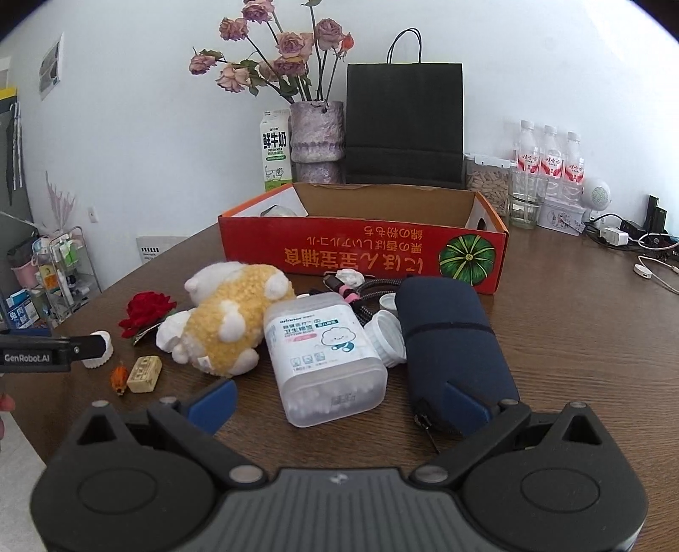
Which is horizontally closer to the image's left edge, the plush toy or the navy pouch?
Options: the navy pouch | the plush toy
the plush toy

Along the image's horizontal, which way should someone push the navy pouch to move it toward the plush toy, left or right?
Options: left | right
left

